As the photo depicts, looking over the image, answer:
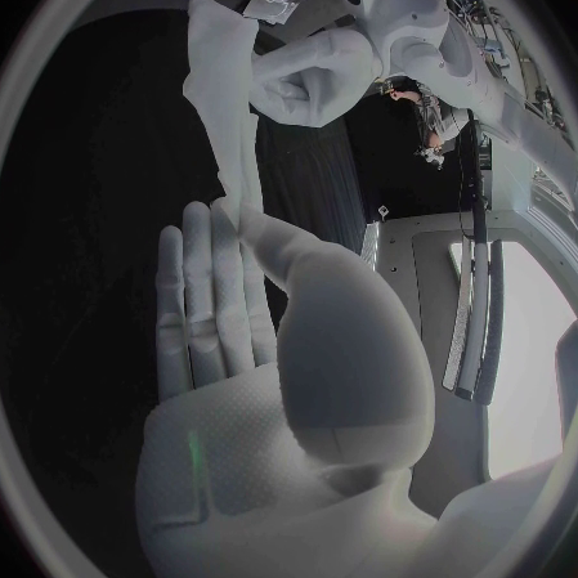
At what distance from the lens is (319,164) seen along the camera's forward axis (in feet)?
3.892

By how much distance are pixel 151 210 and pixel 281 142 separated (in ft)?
2.374

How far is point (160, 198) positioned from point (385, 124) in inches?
103.98

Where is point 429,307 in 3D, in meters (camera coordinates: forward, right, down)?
(1.313, 1.313, 0.142)

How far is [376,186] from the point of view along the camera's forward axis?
2.268 metres

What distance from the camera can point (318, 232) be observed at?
45.73 inches

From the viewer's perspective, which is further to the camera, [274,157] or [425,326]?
[425,326]

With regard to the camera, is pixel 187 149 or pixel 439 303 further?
pixel 439 303

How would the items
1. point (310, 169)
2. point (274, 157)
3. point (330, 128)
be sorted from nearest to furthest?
point (274, 157), point (310, 169), point (330, 128)

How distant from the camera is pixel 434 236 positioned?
1.779 meters

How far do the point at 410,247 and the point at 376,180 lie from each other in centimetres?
96.9

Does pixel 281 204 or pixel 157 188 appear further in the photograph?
pixel 281 204

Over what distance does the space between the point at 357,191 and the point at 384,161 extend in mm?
575

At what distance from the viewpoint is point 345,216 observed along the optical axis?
1675 millimetres

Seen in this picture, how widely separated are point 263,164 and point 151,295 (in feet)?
2.067

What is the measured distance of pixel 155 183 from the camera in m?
0.362

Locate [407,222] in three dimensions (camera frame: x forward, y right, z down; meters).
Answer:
(2.244, 1.837, -0.820)

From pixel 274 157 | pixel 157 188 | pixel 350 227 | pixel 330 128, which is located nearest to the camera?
pixel 157 188

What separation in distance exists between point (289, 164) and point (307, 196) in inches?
8.61

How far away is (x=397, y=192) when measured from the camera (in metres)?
2.181

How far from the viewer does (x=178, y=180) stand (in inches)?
16.46

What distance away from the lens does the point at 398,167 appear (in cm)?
197.0

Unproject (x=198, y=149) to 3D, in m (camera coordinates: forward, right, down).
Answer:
(0.457, -0.299, -0.369)
